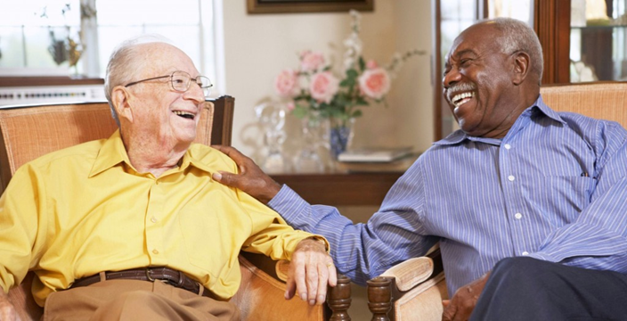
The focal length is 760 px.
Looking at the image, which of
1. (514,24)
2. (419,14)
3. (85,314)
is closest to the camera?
(85,314)

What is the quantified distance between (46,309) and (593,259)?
4.24 feet

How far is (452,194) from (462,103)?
25cm

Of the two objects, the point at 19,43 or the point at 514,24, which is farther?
the point at 19,43

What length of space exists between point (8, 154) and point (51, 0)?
2.51 meters

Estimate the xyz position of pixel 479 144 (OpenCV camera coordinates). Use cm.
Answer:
(46, -5, 212)

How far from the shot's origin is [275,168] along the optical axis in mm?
4023

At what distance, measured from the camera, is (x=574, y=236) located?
1.82 m

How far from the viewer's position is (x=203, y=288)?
6.25ft

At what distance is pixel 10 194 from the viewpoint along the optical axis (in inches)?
71.4

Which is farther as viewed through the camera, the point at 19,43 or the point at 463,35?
the point at 19,43

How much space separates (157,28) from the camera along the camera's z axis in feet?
15.1

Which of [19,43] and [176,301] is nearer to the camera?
[176,301]

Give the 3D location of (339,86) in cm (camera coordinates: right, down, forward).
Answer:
(14, -41, 417)

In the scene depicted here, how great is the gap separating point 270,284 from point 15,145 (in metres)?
0.79

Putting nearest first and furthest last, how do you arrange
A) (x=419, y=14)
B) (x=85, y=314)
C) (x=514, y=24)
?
(x=85, y=314)
(x=514, y=24)
(x=419, y=14)

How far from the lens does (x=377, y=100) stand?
414 centimetres

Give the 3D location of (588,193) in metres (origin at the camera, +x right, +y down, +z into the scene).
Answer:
(0.71, 0.09, 1.97)

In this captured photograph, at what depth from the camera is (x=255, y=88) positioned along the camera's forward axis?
14.6 ft

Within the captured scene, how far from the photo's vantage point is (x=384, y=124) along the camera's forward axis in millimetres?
4508

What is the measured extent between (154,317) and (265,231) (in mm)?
555

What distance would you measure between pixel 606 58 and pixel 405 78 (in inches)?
67.0

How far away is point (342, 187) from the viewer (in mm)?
3703
